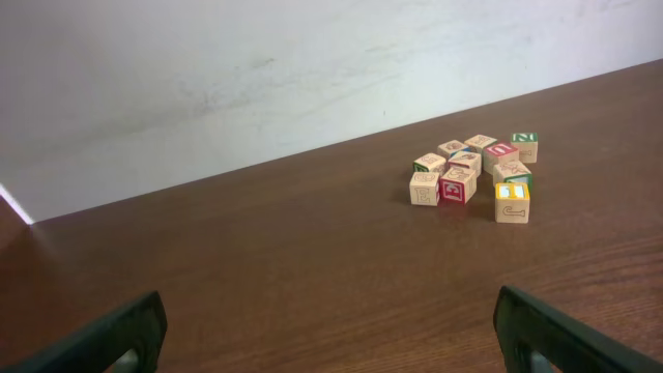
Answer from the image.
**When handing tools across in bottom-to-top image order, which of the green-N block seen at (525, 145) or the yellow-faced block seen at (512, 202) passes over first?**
The yellow-faced block.

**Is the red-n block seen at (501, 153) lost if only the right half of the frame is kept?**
No.

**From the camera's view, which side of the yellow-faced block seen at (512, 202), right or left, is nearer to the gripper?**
Left.

